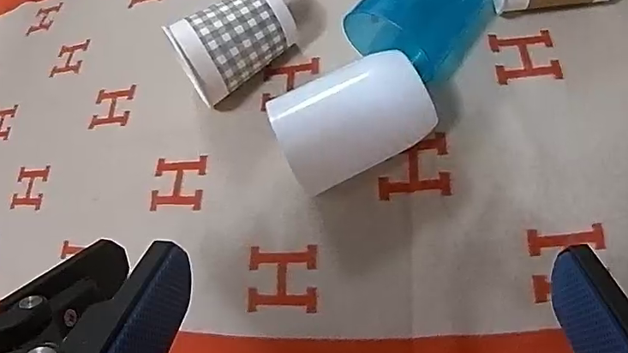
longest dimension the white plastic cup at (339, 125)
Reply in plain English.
From one end to the other, the white plastic cup at (339, 125) is roughly 9.3 cm.
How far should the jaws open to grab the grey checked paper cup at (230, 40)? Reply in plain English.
The width of the grey checked paper cup at (230, 40) is 6.2 cm.
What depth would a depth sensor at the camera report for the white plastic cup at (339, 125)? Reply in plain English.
Seen from the camera, the white plastic cup at (339, 125) lies at a depth of 31.0 cm.
